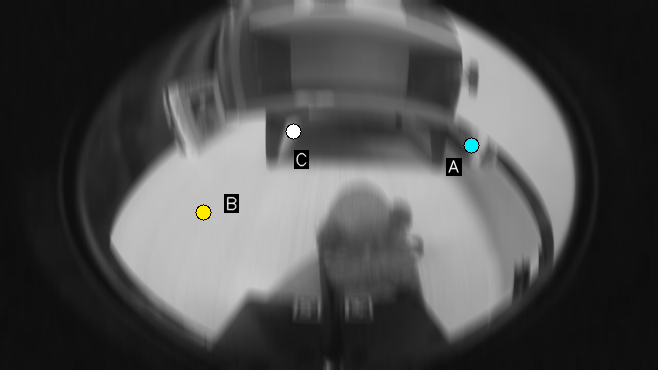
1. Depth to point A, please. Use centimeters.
30.1 cm
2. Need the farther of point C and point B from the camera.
point C
